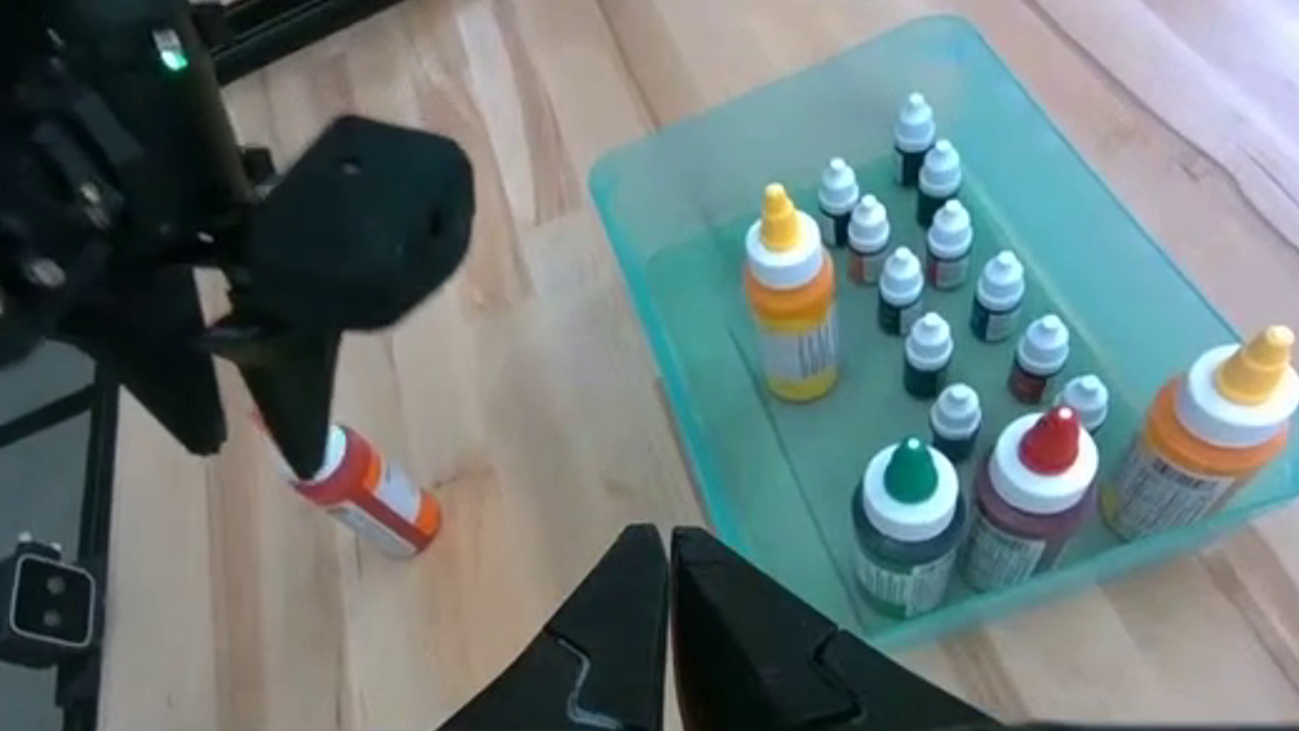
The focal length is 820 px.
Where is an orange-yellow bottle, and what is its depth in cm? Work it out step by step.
Pixel: (1215, 434)
Endpoints: (1165, 389), (1244, 479)
Apparent span = √((1244 - 1165)² + (479 - 389)²) = 120 px
Actual span ≈ 3.4 cm
Depth = focal length × actual span / apparent span = 820 × 3.4 / 120 = 23.2 cm
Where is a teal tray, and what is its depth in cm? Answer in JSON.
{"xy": [774, 451], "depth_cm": 36.8}
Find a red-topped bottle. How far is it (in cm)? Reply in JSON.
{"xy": [1037, 474], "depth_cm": 23.6}
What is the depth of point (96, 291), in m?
0.24
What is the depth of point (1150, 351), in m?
0.34
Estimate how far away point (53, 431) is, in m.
1.80
